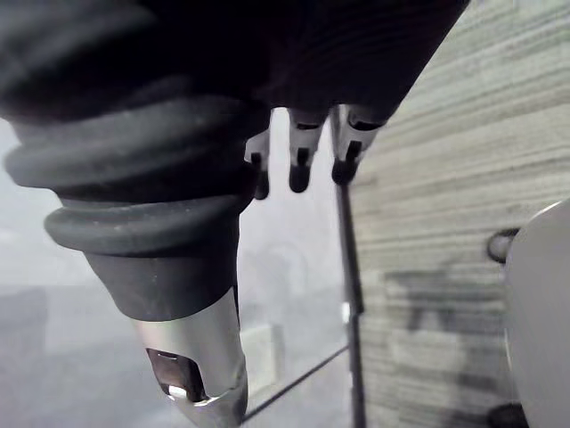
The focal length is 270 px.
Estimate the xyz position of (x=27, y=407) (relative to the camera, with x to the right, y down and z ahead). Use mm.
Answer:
(-192, 141, 202)

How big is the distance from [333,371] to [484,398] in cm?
28.3

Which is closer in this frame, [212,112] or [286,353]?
[212,112]

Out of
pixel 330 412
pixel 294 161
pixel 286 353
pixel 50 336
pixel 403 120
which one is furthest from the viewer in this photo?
pixel 403 120

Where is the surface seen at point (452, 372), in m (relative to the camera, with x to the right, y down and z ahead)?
(0.348, 0.296, 0.540)

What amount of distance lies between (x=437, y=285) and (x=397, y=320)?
117 mm

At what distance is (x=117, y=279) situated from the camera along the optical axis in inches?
2.47

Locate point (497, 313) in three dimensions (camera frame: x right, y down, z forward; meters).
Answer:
(0.405, 0.165, 0.500)

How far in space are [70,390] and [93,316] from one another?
5.9cm

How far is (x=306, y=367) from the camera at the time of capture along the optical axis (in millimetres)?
476

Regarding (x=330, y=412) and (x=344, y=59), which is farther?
(x=330, y=412)

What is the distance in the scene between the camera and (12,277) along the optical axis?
0.675 feet

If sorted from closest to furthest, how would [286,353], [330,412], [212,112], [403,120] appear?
[212,112]
[286,353]
[330,412]
[403,120]

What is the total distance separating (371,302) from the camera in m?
0.643

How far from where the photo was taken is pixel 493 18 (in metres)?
0.515

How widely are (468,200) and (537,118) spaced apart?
0.174m

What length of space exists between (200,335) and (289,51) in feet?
0.234

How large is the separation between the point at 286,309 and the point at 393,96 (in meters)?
0.413

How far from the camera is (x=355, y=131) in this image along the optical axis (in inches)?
4.58

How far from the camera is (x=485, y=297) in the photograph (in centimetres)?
51.2

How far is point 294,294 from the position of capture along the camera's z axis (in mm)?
475

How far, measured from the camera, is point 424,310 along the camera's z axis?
57.6cm

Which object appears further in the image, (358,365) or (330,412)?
(358,365)
